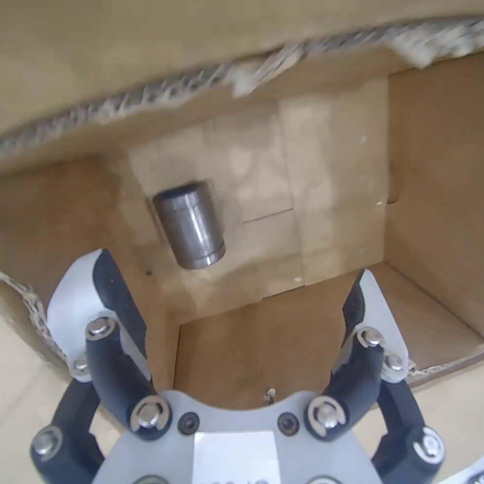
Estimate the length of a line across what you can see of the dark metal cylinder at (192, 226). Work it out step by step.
Physical span ≈ 4.8 cm
Edges: (166, 235), (217, 218)
Span in pixels = √((217 - 166)² + (235 - 218)²) = 54 px
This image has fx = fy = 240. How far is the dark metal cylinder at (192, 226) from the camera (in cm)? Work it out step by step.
Distance from the camera = focal length · physical span / span in pixels = 240 · 4.8 / 54 = 21.3 cm
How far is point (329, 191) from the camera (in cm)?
26.3
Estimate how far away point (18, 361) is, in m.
0.108
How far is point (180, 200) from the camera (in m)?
0.192
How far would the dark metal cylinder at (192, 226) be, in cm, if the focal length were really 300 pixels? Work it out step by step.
Distance from the camera = focal length · physical span / span in pixels = 300 · 4.8 / 54 = 26.7 cm
